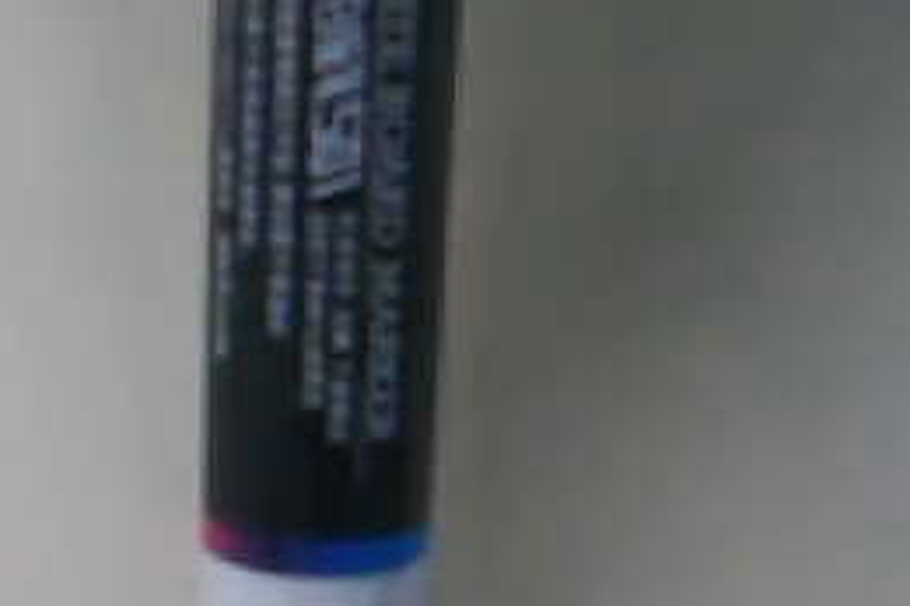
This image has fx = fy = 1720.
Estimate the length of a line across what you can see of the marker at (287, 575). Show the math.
Real size ≈ 1.3 cm
Edge pixels: (204, 572), (424, 581)
Size in the image = √((424 − 204)² + (581 − 572)²) = 220 px
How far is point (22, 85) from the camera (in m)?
0.13
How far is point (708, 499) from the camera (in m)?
0.12
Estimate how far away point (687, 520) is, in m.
0.13
